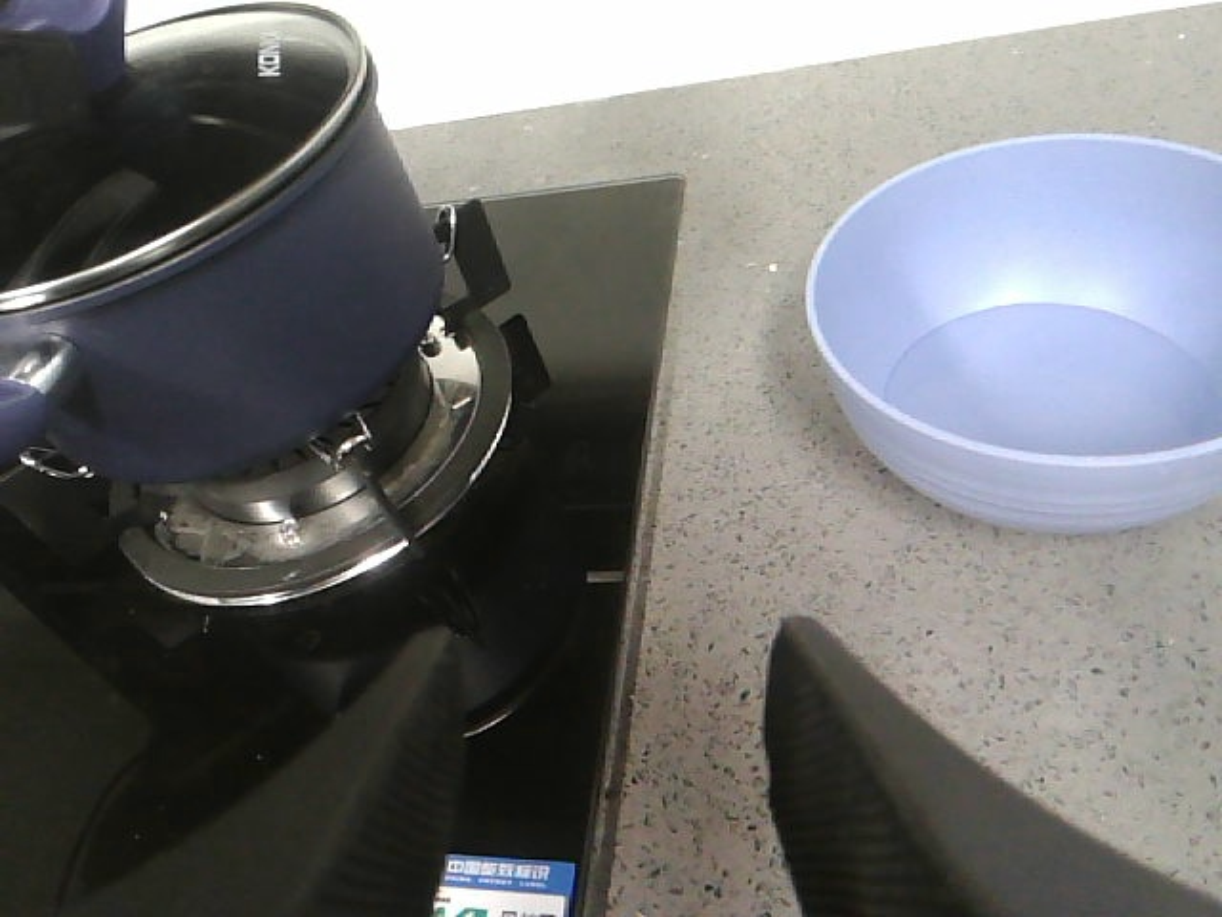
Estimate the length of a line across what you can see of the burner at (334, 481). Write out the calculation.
Physical size ≈ 16.0 cm
Endpoints: (147, 580), (510, 389)
Apparent size = √((510 − 147)² + (580 − 389)²) = 410 px
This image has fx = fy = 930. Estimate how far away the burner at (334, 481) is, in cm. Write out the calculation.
Distance from the camera = focal length × physical size ÷ apparent size = 930 × 16.0 ÷ 410 = 36.3 cm
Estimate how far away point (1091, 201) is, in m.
0.331
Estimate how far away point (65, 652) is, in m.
0.359
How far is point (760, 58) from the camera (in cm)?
56.0
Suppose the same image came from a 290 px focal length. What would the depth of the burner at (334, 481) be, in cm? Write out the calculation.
Distance from the camera = focal length × physical size ÷ apparent size = 290 × 16.0 ÷ 410 = 11.3 cm
